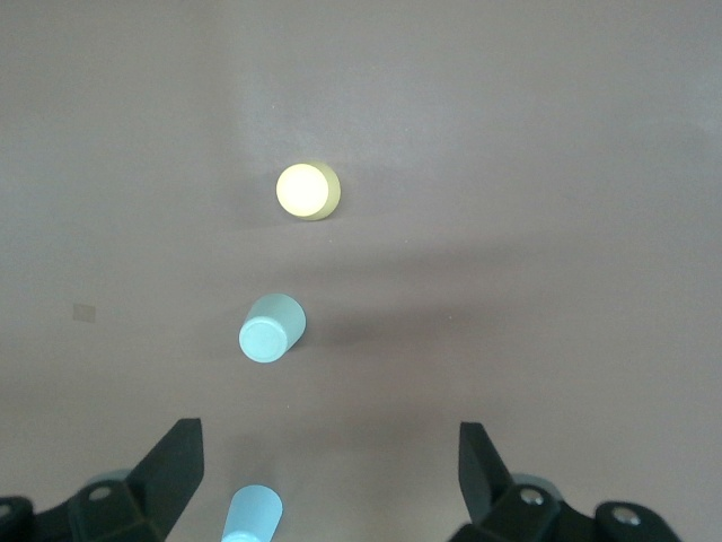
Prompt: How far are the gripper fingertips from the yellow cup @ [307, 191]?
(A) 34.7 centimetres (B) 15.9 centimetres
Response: (A) 34.7 centimetres

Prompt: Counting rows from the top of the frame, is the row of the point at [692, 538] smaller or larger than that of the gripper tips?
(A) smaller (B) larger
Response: (B) larger

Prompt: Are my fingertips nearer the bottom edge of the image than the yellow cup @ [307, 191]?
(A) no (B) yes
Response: (B) yes

